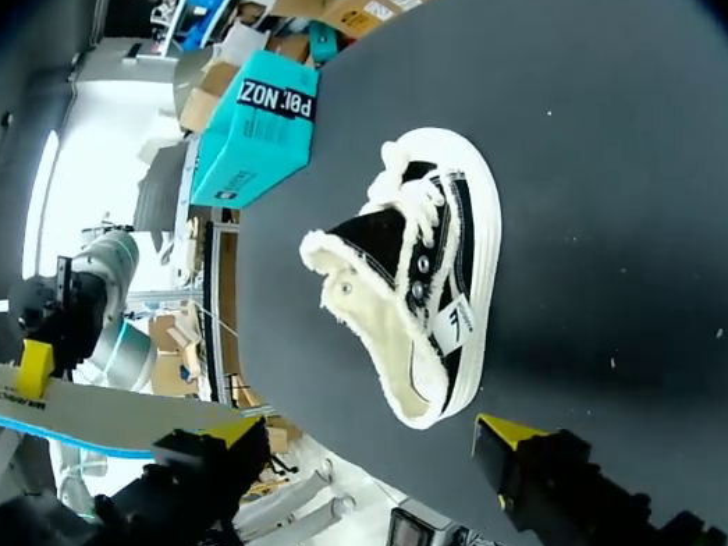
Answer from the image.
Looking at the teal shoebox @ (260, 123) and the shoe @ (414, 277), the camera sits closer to the shoe.
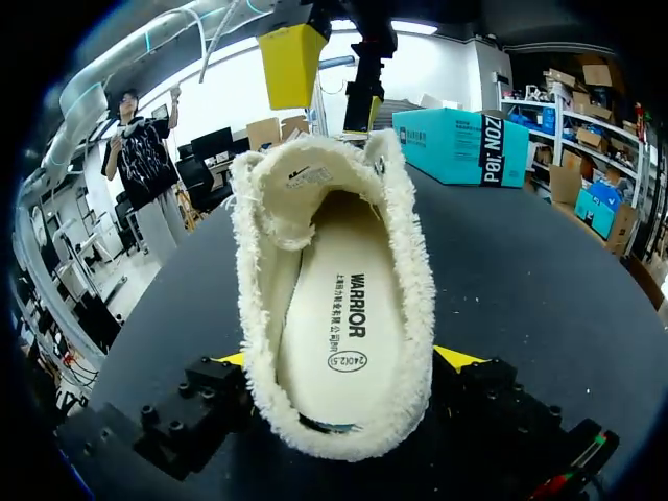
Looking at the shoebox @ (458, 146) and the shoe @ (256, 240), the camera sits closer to the shoe.
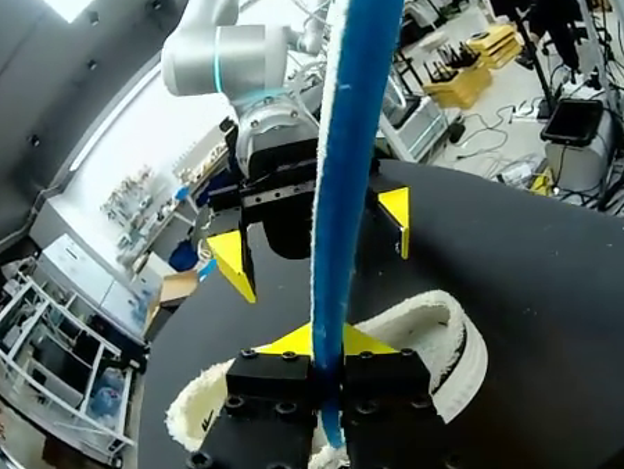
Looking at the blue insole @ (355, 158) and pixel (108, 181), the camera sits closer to the blue insole @ (355, 158).
